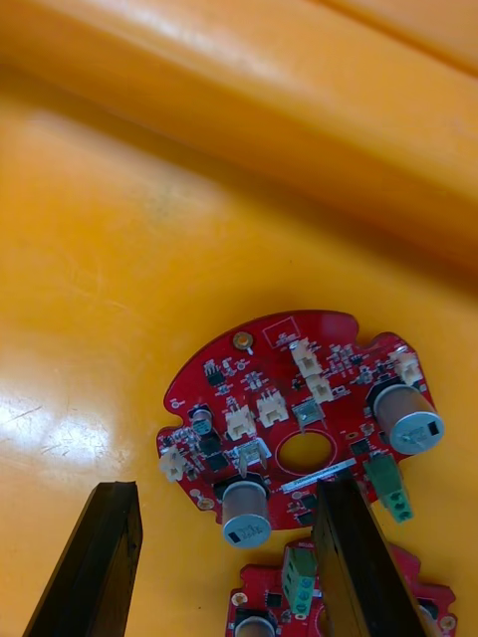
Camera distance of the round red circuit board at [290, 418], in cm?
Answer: About 12.8 centimetres.
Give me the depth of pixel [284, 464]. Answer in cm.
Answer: About 14.0 centimetres.
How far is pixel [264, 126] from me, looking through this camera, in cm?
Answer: About 6.7 centimetres.
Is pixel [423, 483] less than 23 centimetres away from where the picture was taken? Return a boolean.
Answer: True
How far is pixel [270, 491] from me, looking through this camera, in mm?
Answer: About 142 millimetres.
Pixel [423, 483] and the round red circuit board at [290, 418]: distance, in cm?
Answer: About 6.3 centimetres.
